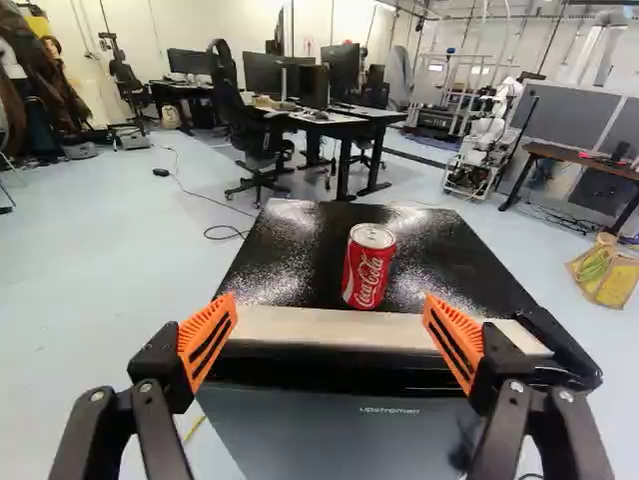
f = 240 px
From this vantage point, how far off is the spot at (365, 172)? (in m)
about 3.31 meters
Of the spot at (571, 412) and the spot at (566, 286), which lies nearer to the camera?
the spot at (571, 412)
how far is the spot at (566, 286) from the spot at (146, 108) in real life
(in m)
about 7.00 meters
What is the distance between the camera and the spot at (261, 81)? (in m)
about 2.36 meters
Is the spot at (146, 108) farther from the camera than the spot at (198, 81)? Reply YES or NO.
YES
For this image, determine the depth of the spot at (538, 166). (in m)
about 2.67 meters
